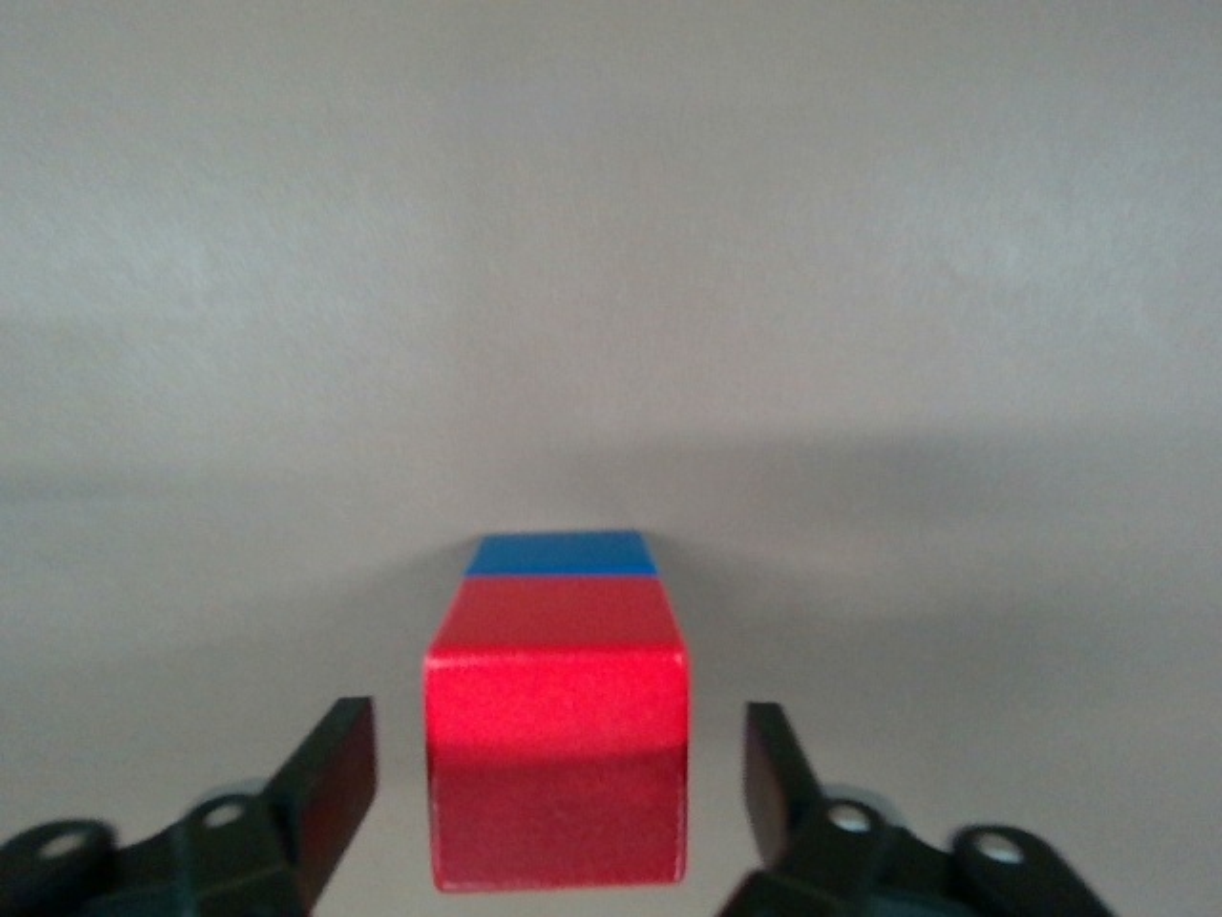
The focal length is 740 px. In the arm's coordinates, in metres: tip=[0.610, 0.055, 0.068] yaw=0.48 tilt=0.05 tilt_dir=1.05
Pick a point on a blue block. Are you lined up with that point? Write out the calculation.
Blue block: at (562, 554)
Going straight down, the gripper lands at: (567, 730)
Error right in the picture ≈ -0.002 m
Error up in the picture ≈ 0.031 m
Picture right, in the arm's axes = (cos(yaw), sin(yaw)) = (cos(0.48), sin(0.48)) = (0.887, 0.462)
Picture up, in the arm's axes = (-sin(yaw), cos(yaw)) = (-0.462, 0.887)
Move = error right · picture right + error up · picture up = -0.002 · (0.887, 0.462) + 0.031 · (-0.462, 0.887) = (-0.016, 0.027) m
New position = tip + move = (0.610, 0.055) + (-0.016, 0.027) = (0.594, 0.082) m
Distance to move = √((-0.016)² + 0.027²) = 0.031 m
Lined up (within 0.02 m)? 0.031 ≥ 0.02, so no
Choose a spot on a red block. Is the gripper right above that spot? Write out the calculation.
Red block: at (558, 753)
Going straight down, the gripper lands at: (567, 730)
Error right in the picture ≈ -0.001 m
Error up in the picture ≈ 0.009 m, after correcting for the viewing angle (in raw pixels, the point is below the landing spot)
Picture right, in the arm's axes = (cos(yaw), sin(yaw)) = (cos(0.48), sin(0.48)) = (0.887, 0.462)
Picture up, in the arm's axes = (-sin(yaw), cos(yaw)) = (-0.462, 0.887)
Move = error right · picture right + error up · picture up = -0.001 · (0.887, 0.462) + 0.009 · (-0.462, 0.887) = (-0.005, 0.008) m
New position = tip + move = (0.610, 0.055) + (-0.005, 0.008) = (0.605, 0.063) m
Distance to move = √((-0.005)² + 0.008²) = 0.009 m
Lined up (within 0.02 m)? 0.009 < 0.02, so yes
